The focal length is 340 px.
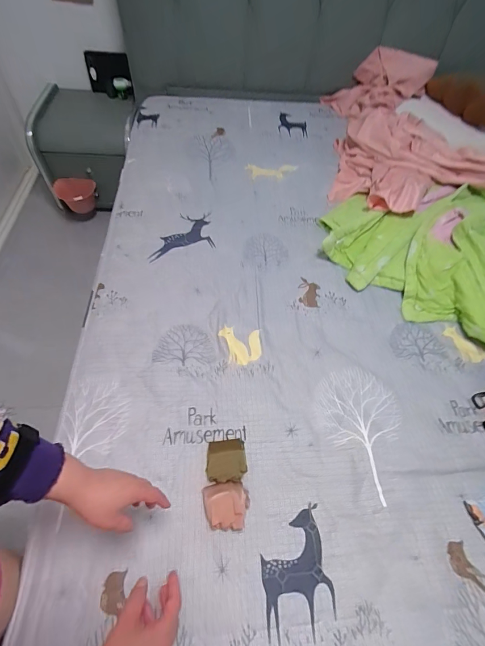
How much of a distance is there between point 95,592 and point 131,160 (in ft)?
3.847

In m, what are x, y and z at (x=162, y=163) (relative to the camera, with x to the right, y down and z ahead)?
(-0.285, -0.570, 1.161)

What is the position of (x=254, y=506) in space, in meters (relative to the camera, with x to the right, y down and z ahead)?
(0.023, 0.346, 0.683)

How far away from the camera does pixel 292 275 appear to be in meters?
0.964

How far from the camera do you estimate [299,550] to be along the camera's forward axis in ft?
2.129

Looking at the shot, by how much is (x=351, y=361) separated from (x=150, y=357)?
49.1cm

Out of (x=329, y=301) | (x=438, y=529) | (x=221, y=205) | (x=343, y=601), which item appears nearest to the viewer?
(x=343, y=601)

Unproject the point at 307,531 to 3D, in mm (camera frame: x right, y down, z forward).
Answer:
(121, 382, 666)

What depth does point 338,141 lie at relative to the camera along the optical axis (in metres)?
1.184

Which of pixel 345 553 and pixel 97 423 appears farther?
pixel 97 423

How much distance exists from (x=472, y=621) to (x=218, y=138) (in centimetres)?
142.3

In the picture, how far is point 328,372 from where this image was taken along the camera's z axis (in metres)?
0.836

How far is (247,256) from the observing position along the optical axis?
99.5cm

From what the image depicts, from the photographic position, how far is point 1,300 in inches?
63.51

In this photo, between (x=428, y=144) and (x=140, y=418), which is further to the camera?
(x=428, y=144)

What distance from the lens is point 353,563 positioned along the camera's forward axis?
0.644m

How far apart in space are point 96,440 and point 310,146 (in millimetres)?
1171

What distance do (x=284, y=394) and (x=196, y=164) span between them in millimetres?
836

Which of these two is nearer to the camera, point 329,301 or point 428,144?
point 329,301

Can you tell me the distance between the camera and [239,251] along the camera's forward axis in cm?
100.4

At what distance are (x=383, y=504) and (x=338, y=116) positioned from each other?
4.301 feet

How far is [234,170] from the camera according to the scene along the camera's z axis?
118.9cm

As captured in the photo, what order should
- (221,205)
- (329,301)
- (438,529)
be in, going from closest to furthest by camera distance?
(438,529), (329,301), (221,205)
